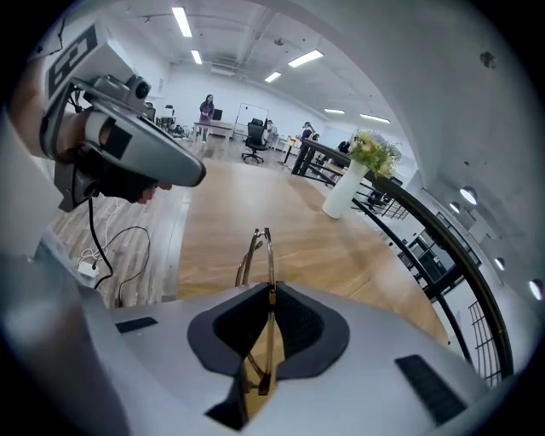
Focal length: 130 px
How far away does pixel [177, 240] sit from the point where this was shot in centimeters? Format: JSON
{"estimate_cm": 97.9}
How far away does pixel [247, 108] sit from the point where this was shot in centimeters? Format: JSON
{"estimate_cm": 423.7}
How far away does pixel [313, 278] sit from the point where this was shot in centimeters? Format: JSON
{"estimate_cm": 24.7}
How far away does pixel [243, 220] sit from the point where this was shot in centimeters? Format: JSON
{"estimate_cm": 31.5}
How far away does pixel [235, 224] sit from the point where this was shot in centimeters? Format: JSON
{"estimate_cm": 29.4}
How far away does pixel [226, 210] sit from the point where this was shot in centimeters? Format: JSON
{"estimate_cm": 32.1}
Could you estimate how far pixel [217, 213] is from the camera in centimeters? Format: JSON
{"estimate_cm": 30.2}
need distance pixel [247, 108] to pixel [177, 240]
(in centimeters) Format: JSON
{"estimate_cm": 571.3}
